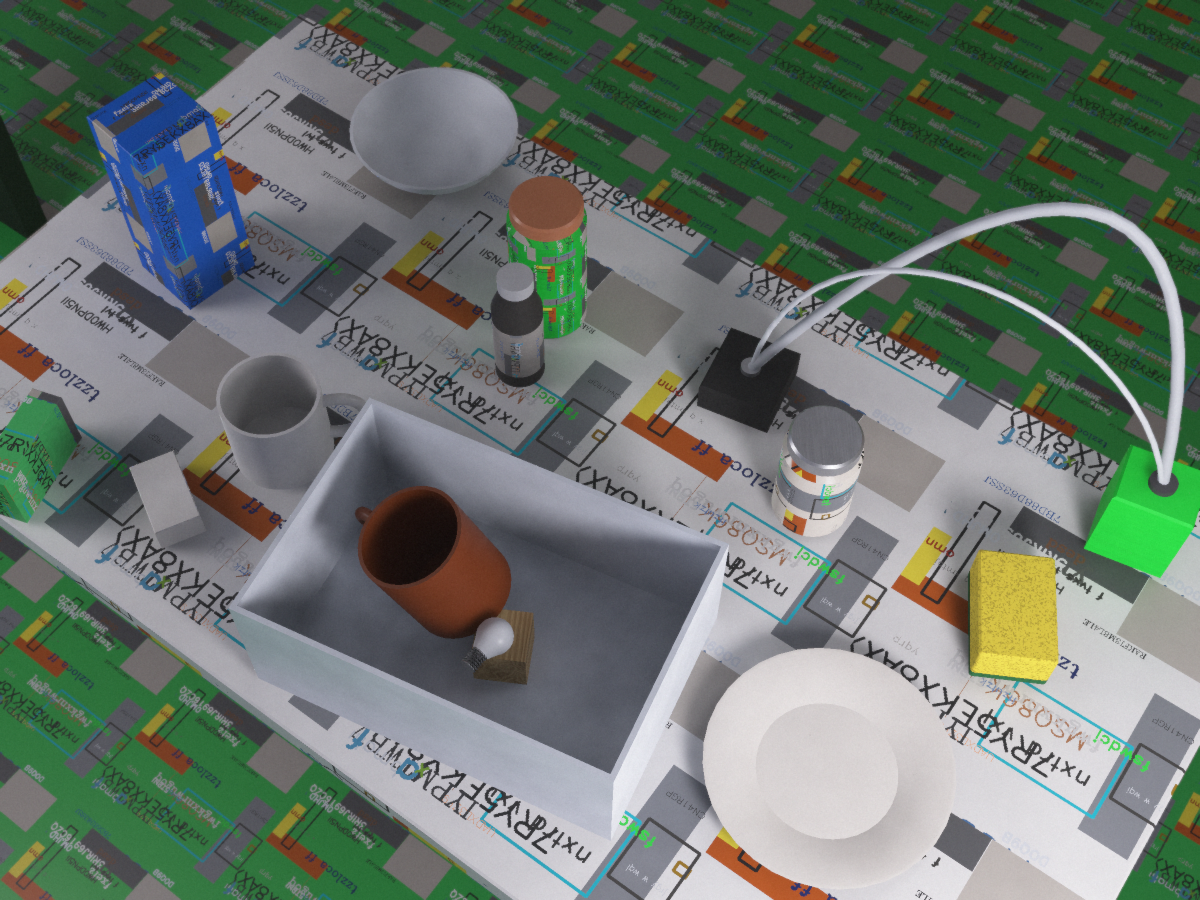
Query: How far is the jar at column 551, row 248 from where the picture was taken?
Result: The camera is 4 ft from the jar at column 551, row 248.
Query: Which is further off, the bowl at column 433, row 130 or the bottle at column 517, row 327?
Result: The bowl is farther.
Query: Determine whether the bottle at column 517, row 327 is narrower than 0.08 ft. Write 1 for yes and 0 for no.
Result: 0
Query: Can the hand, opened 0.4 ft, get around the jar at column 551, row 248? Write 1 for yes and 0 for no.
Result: 1
